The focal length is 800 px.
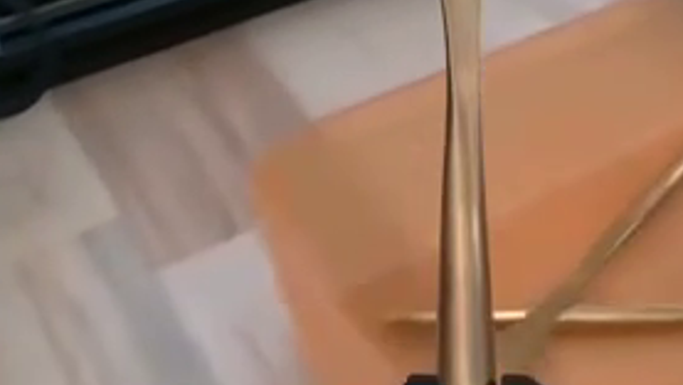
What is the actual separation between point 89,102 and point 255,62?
0.218ft

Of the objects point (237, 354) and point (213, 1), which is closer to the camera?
point (237, 354)

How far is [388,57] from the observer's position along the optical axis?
0.337 meters

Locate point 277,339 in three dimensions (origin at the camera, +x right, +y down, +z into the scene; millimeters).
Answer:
(-19, 45, 244)

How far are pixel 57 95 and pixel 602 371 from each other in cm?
22.6

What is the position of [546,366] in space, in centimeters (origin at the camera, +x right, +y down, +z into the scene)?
(6.3, 5.3, 23.9)

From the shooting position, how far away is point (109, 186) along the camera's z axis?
0.945 feet

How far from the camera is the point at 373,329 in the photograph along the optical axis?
24.7 centimetres

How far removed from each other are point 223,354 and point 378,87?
133 millimetres

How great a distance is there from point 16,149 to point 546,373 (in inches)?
8.02

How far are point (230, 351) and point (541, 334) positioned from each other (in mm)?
96

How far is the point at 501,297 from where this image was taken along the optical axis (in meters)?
0.254

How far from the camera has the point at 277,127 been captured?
0.309m

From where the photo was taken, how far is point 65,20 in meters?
0.324

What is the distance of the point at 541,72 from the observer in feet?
0.848

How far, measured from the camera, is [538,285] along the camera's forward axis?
0.846 ft

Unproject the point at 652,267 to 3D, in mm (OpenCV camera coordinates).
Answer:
(105, 25, 264)

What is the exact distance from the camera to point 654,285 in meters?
0.259

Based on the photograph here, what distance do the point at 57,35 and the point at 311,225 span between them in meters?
0.147

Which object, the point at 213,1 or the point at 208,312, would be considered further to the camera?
the point at 213,1

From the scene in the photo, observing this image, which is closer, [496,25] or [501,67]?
[501,67]
